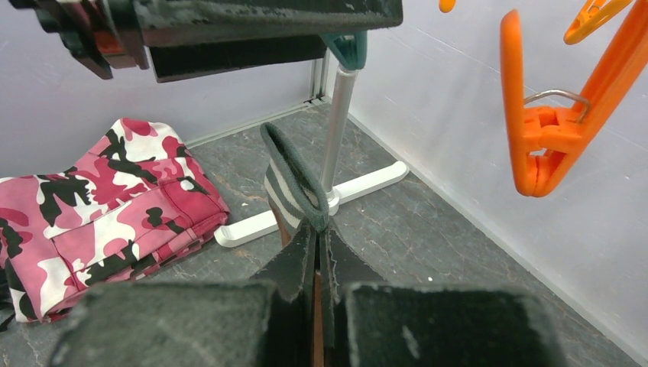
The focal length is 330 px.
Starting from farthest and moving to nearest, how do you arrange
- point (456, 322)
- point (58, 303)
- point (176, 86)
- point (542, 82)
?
1. point (176, 86)
2. point (542, 82)
3. point (58, 303)
4. point (456, 322)

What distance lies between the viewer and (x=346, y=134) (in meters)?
0.733

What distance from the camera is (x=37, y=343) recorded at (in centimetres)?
39.6

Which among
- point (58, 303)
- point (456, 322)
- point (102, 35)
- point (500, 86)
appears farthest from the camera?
point (500, 86)

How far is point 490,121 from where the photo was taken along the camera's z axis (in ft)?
1.734

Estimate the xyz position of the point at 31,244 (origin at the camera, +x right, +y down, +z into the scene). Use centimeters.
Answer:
(-38.2, 7.8, 43.0)

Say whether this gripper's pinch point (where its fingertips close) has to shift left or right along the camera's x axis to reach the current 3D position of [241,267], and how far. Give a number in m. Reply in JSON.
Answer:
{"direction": "left", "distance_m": 0.119}

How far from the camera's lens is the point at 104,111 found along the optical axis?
1.926 ft

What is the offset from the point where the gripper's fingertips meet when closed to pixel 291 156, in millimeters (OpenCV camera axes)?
(-12, -30, 1)

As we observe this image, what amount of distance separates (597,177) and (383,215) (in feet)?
0.999

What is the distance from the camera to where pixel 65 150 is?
1.942 feet

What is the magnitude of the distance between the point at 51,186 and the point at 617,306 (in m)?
0.860

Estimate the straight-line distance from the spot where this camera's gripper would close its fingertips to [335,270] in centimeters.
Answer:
6.6

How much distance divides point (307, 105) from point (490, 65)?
0.442 metres

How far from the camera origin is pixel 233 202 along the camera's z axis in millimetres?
570

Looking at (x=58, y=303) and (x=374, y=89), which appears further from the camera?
(x=374, y=89)

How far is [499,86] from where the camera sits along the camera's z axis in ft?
1.632

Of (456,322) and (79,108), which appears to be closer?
(456,322)

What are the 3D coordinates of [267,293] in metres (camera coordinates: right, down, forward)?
(-0.006, 0.011, 0.034)

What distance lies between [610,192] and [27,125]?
0.872m

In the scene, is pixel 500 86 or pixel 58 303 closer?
pixel 58 303

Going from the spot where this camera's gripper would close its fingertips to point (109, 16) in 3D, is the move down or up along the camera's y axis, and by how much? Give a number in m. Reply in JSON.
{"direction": "up", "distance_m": 0.049}

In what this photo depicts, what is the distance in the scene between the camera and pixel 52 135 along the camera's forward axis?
1.847 feet

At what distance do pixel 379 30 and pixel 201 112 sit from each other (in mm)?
404

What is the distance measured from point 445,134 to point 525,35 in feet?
0.658

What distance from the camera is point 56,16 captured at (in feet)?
0.225

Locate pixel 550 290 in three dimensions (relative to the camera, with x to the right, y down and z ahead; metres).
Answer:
(0.358, 0.166, 0.514)
